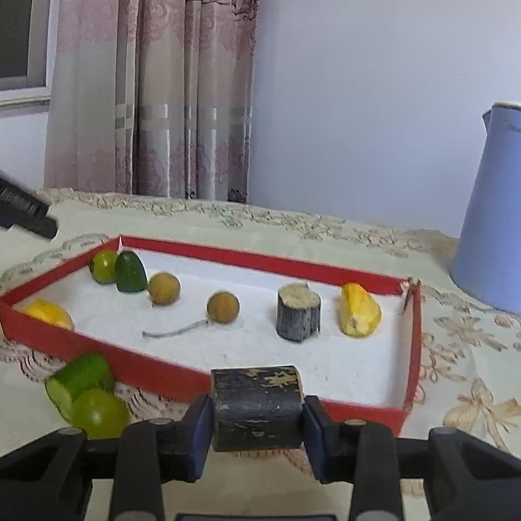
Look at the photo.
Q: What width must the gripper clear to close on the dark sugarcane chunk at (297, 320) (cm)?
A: roughly 3.4 centimeters
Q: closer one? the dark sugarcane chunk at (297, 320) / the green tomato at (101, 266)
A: the dark sugarcane chunk
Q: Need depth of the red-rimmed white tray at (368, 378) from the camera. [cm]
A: roughly 28.7 centimeters
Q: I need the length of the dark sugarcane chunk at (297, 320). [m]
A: roughly 0.049 meters
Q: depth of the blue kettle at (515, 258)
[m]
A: roughly 0.390 meters
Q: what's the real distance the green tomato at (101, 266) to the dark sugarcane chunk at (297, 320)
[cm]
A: roughly 20.6 centimeters
